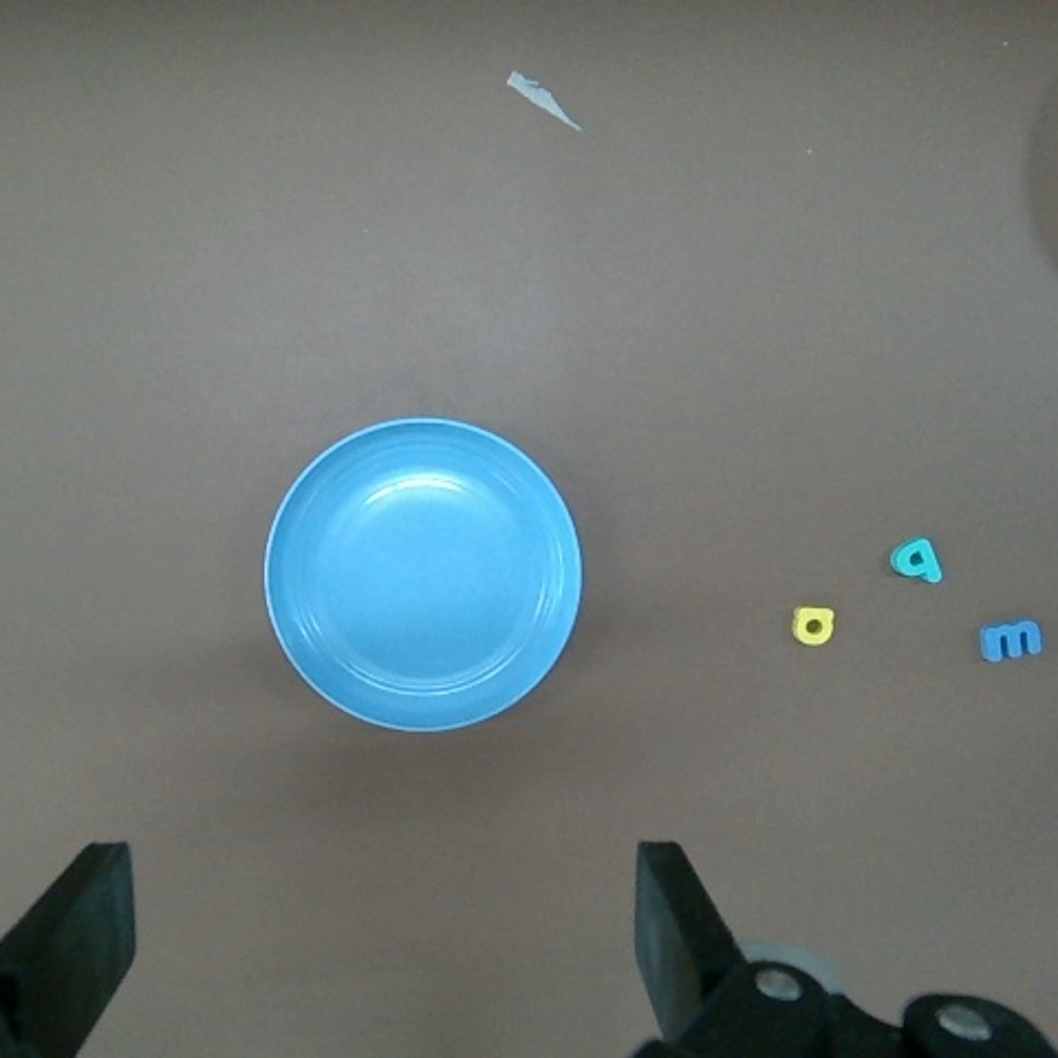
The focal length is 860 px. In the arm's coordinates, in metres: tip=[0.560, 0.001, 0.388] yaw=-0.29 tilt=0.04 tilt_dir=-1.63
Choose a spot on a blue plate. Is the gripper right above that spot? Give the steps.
Blue plate: pixel (419, 574)
Spot straight below the gripper: (420, 559)
Error right in the picture ≈ 0.000 m
Error up in the picture ≈ -0.009 m
Picture right, in the arm's axes = (cos(yaw), sin(yaw)) = (cos(-0.29), sin(-0.29)) = (0.958, -0.286)
Picture up, in the arm's axes = (-sin(yaw), cos(yaw)) = (0.286, 0.958)
Move = error right · picture right + error up · picture up = 0.000 · (0.958, -0.286) + (-0.009) · (0.286, 0.958) = (-0.003, -0.009) m
New position = tip + move = (0.560, 0.001) + (-0.003, -0.009) = (0.557, -0.008) m
Length of the move = √((-0.003)² + (-0.009)²) = 0.009 m
Lined up (within 0.02 m)? 0.009 < 0.02, so yes
